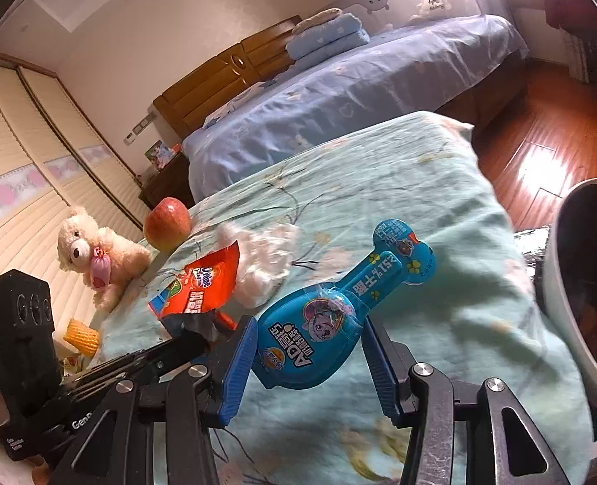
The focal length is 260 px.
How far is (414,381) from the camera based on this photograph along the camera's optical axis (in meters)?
0.069

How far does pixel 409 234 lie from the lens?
117 mm

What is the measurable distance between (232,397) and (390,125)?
0.338 metres

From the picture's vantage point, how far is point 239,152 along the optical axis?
0.525 meters

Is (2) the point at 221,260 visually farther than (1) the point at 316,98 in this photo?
No

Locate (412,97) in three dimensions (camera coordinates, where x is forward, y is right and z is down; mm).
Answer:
(586, 310, -407)

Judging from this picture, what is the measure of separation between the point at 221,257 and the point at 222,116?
2013mm

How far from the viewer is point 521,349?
8.0 centimetres

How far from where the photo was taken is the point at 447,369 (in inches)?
4.01

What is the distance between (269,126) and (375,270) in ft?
1.645

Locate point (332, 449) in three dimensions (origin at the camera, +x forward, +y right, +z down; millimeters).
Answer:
(103, 17, 107)

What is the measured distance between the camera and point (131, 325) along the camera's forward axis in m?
0.333

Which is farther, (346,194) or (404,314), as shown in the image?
(346,194)

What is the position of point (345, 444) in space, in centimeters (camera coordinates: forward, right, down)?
(10.2, 2.3, 10.3)

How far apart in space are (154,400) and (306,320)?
7.2 cm

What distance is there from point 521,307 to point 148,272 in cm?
52.0

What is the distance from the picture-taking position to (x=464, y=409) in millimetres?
56

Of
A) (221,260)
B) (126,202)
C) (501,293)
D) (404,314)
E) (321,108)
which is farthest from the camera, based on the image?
(126,202)

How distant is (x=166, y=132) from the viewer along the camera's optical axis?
2.104 m

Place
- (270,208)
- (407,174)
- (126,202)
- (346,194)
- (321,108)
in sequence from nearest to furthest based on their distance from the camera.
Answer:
(407,174) < (346,194) < (270,208) < (321,108) < (126,202)

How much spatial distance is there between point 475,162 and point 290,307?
225 mm

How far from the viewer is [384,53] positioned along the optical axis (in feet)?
1.862

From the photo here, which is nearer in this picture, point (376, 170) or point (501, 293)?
point (501, 293)
